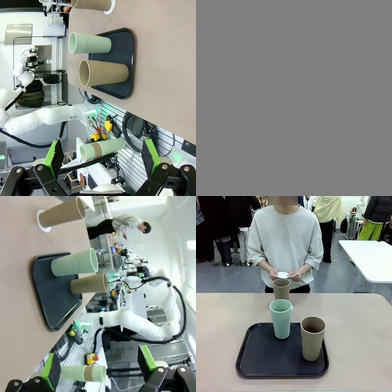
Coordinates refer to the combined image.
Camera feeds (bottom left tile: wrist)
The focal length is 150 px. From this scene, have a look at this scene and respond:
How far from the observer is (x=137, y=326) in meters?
0.93

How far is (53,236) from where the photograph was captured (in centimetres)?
56.4

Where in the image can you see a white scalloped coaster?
[44,228]

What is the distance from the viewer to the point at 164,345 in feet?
11.84

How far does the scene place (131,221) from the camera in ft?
7.67

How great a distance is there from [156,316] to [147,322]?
4329 mm

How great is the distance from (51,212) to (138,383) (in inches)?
149.16

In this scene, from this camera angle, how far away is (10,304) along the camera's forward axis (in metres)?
0.32

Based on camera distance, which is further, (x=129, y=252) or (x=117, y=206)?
(x=117, y=206)

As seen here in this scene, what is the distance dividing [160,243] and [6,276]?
5.04 meters

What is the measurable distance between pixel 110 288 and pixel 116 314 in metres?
1.44

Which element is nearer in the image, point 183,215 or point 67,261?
point 67,261

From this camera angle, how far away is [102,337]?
2.52 meters

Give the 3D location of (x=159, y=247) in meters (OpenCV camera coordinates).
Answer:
(2.077, -1.547, 4.527)

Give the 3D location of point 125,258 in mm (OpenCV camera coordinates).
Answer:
(469, -588, 2409)

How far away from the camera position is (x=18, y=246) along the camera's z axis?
366 mm

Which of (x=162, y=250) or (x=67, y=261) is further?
(x=162, y=250)

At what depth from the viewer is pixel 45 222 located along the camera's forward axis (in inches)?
18.62
